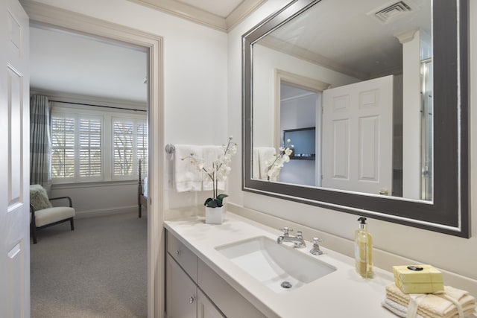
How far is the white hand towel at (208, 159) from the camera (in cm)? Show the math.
Opposite edges: (208, 145), (210, 190)
Real span ≈ 35.2 cm
Span in the image = √((210 − 208)² + (190 − 145)²) = 45 px
Focal length ≈ 240 px
Depth = focal length × real span / span in the image = 240 × 35.2 / 45 = 187.7 cm
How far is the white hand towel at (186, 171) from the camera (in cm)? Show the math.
Opposite edges: (188, 144), (188, 191)
Real span ≈ 34.4 cm
Span in the image = 191 − 144 = 47 px
Depth = focal length × real span / span in the image = 240 × 34.4 / 47 = 175.7 cm
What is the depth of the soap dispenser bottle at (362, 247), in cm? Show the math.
Opposite edges: (362, 217), (364, 278)
Real span ≈ 23.7 cm
Span in the image = √((364 − 362)² + (278 − 217)²) = 61 px
Depth = focal length × real span / span in the image = 240 × 23.7 / 61 = 93.2 cm
